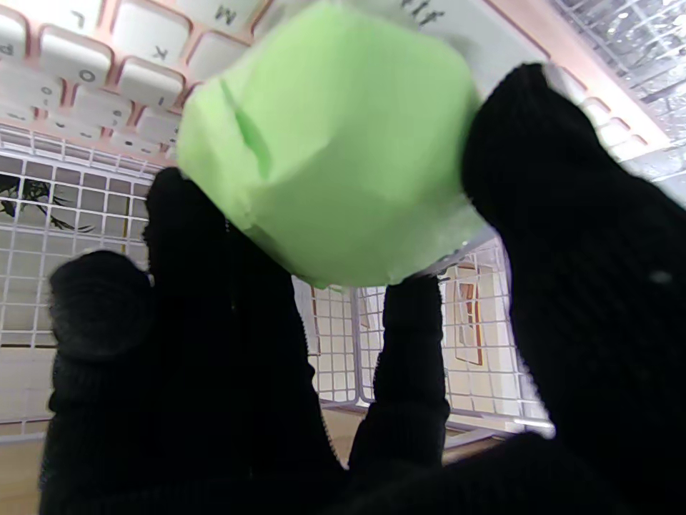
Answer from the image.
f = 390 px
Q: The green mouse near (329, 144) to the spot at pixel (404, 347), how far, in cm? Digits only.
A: 7.9
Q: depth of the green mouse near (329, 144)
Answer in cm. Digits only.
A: 8.0
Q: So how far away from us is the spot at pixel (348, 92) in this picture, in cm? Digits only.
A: 7.8
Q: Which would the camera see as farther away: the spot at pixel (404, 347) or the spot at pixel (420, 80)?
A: spot at pixel (404, 347)
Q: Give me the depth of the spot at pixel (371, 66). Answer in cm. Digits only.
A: 7.8
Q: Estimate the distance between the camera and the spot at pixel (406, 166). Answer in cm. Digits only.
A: 8.7
